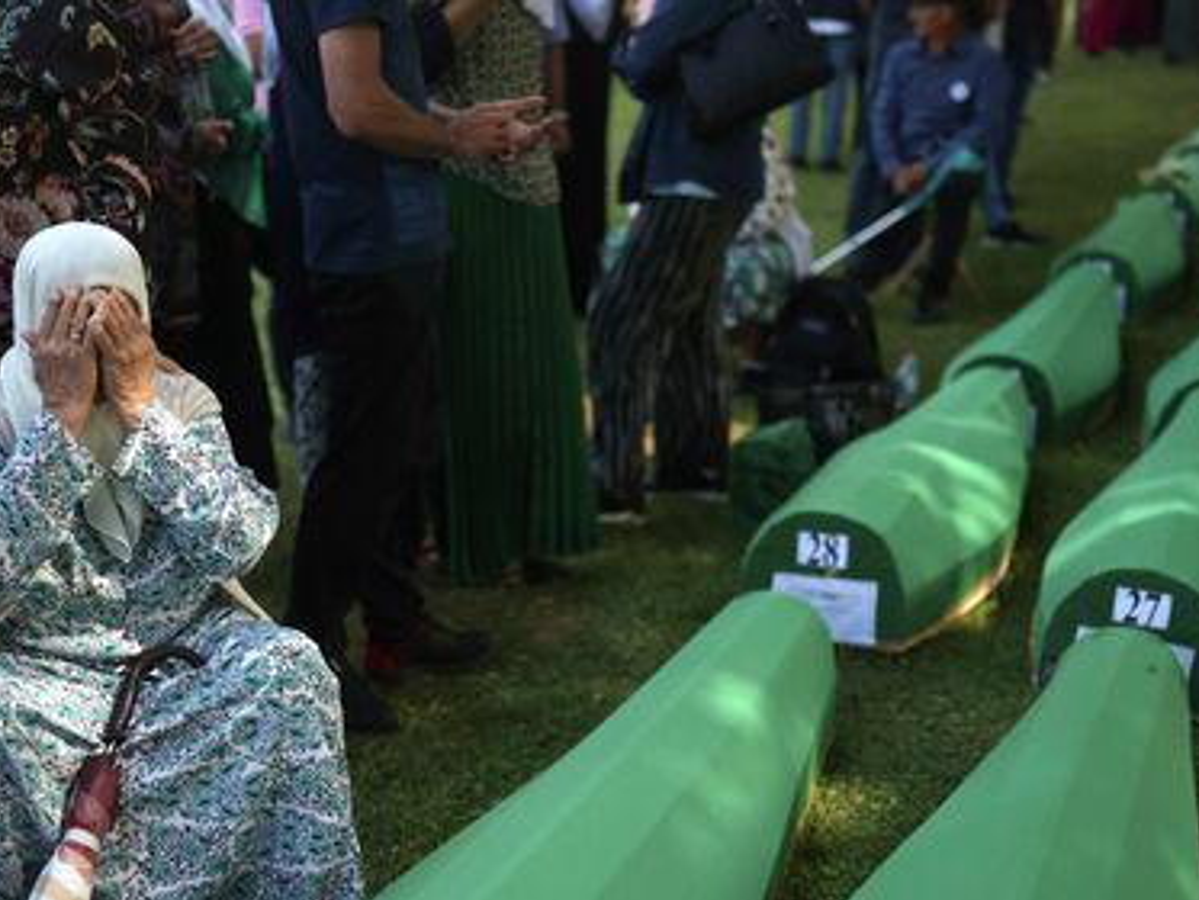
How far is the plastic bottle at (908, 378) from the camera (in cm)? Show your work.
Edges: (906, 352), (906, 410)
True size ≈ 18.5 cm
Size in pixels = 410 - 352 = 58 px
Focal length ≈ 1860 px
Depth = focal length * true size / size in pixels = 1860 * 18.5 / 58 = 593.3 cm
